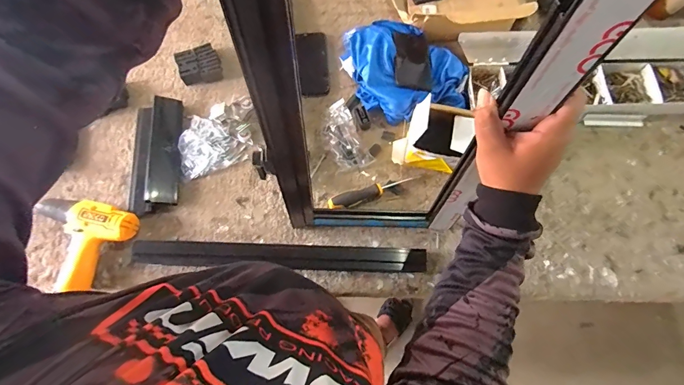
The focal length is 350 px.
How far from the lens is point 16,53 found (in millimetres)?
133

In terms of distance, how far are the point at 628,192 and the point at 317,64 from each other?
0.702m

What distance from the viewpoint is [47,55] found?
141 mm

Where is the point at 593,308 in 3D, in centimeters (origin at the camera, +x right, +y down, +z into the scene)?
(94.9, 43.7, 133.3)

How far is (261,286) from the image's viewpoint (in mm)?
398

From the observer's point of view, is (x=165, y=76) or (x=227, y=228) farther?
(x=165, y=76)

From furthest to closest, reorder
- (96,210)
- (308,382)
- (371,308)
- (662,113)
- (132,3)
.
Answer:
(371,308) > (662,113) > (96,210) > (308,382) > (132,3)

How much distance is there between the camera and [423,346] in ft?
1.260

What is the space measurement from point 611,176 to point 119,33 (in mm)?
861

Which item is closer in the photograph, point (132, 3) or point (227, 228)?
point (132, 3)

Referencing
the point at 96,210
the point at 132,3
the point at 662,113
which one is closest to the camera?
the point at 132,3

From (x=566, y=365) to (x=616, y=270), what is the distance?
937mm

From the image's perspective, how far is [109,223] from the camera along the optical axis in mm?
640

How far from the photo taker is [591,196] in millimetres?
712

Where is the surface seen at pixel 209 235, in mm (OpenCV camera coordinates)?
(-260, 83, 693)

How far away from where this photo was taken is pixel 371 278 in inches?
26.33

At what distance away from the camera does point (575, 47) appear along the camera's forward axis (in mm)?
252

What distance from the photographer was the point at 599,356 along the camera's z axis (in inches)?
51.78

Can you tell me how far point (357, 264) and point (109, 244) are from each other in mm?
473

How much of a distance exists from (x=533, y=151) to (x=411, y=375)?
0.861 feet

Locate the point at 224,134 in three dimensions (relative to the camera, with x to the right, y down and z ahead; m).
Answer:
(-0.251, -0.124, 0.755)

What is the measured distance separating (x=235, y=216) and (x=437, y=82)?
1.650ft
